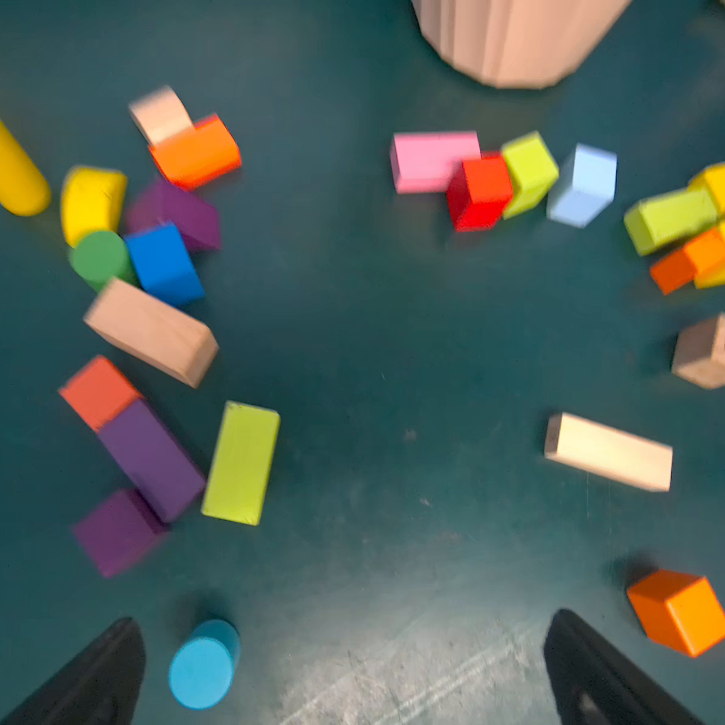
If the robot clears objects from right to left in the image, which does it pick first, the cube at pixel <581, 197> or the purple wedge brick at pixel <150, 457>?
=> The cube
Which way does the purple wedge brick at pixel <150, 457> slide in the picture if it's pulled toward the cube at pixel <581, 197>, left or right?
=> Right
